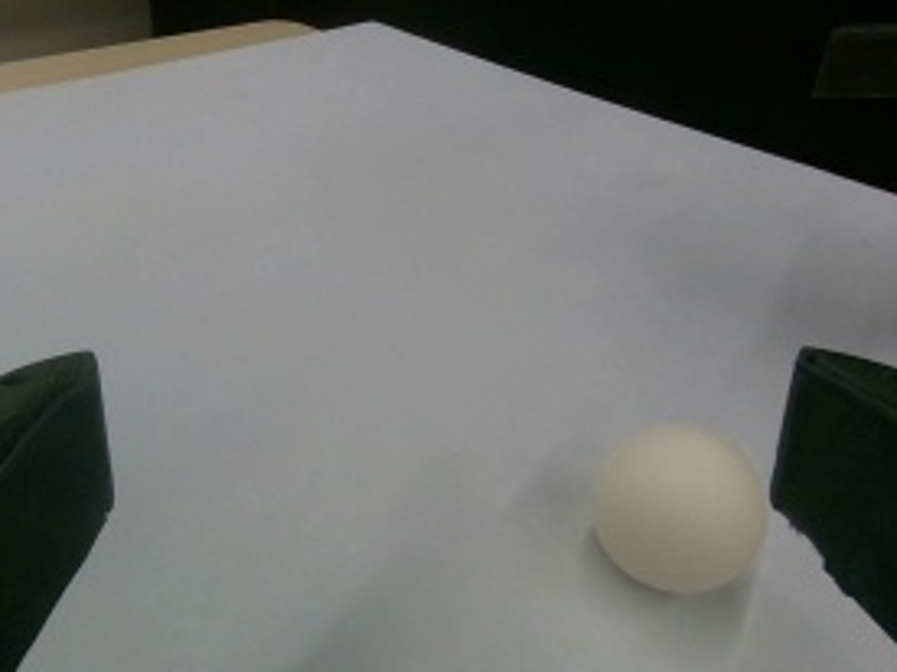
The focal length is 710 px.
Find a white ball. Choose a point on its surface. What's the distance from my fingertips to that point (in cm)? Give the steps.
Where the fingertips would meet: pixel (429, 380), depth: about 11.4 cm
White ball: pixel (676, 487), depth: about 16.9 cm
Ahead = object depth - fingertip depth = 16.9 - 11.4 = 5.5 cm
Right of the fingertips: about 6.4 cm
Down from the fingertips: about 2.9 cm
Distance = sqrt(ahead^2 + right^2 + down^2) = sqrt(5.5^2 + 6.4^2 + 2.9^2) = 8.9 cm
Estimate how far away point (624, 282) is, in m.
0.298
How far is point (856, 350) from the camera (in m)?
0.281
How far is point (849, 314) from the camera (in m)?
0.301
